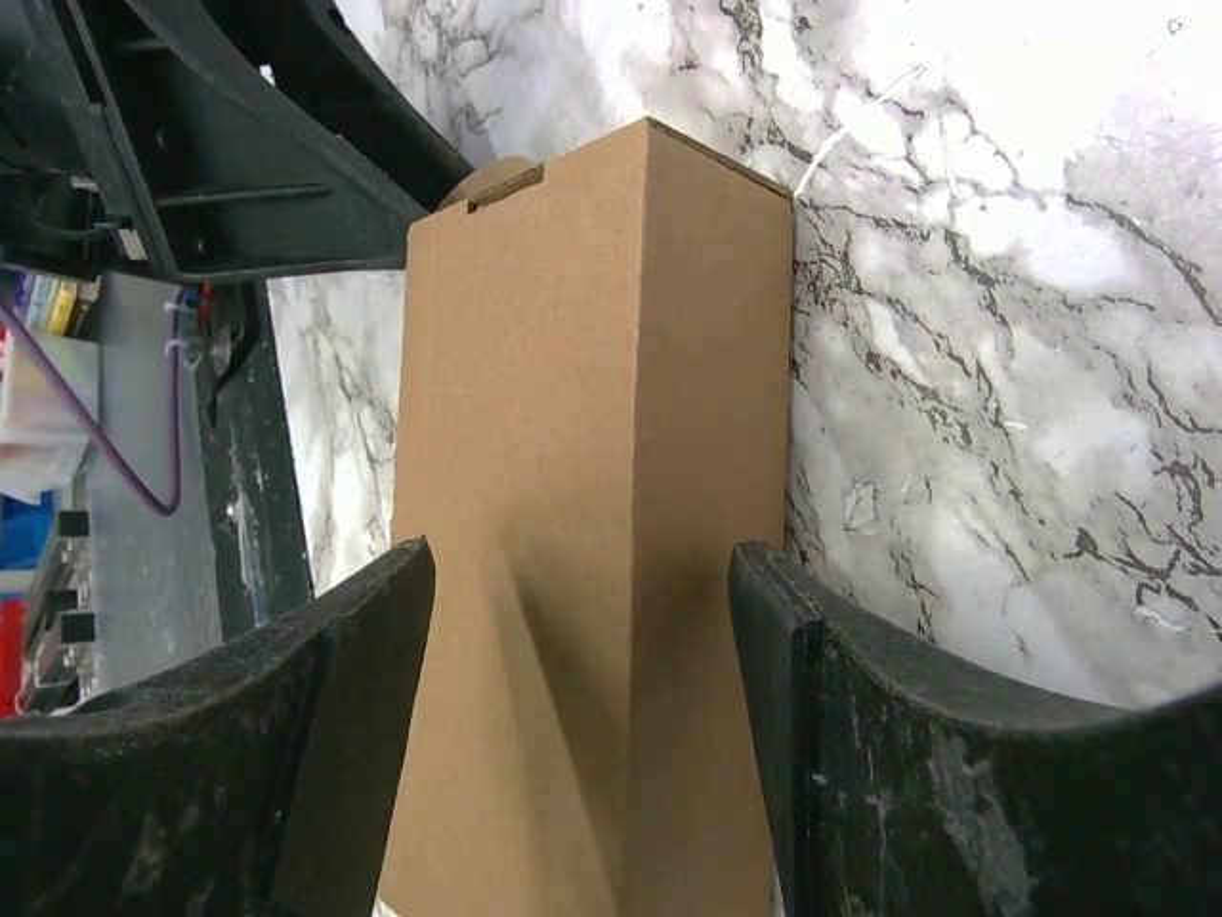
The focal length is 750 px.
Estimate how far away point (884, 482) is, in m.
0.157
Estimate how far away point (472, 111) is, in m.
0.285
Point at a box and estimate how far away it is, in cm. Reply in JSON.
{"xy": [596, 402], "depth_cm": 14.4}
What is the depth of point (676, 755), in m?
0.143
